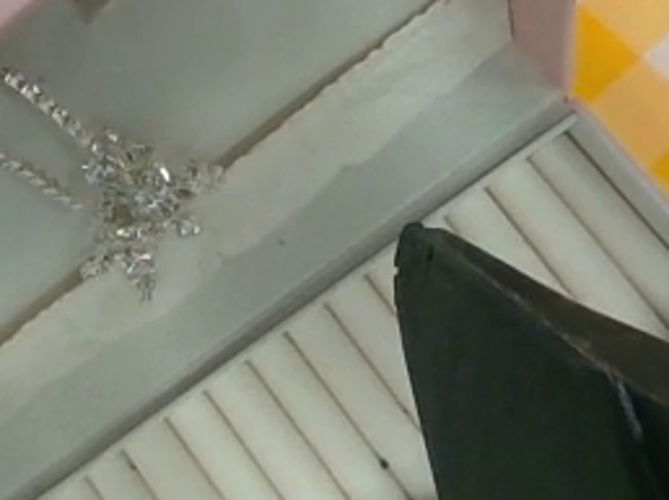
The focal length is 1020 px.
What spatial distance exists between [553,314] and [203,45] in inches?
3.58

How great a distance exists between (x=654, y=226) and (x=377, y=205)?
71 millimetres

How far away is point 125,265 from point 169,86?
0.060 metres

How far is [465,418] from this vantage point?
0.126m

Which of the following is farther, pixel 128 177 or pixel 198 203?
pixel 198 203

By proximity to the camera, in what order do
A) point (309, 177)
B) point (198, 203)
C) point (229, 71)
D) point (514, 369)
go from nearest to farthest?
point (514, 369) < point (229, 71) < point (198, 203) < point (309, 177)

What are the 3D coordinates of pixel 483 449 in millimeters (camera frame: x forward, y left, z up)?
(120, -16, -22)

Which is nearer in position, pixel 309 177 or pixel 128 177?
pixel 128 177

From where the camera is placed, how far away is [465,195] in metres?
0.278

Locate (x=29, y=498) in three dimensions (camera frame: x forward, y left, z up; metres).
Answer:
(0.277, 0.083, -0.068)

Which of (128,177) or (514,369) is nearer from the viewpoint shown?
(514,369)

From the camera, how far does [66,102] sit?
16.5cm

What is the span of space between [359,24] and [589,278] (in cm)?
11.0

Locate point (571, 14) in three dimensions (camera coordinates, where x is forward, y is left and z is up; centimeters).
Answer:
(23.4, -5.2, 5.3)

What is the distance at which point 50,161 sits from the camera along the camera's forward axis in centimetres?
17.8

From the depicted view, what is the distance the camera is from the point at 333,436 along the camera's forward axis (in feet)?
0.937

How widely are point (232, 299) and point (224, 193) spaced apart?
0.168ft

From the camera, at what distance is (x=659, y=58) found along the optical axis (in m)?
0.345

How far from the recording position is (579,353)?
3.93 inches

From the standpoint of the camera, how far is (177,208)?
0.724 feet

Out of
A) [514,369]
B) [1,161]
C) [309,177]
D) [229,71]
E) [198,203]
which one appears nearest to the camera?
[514,369]

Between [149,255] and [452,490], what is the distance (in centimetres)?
11.7

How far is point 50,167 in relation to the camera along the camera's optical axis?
179mm
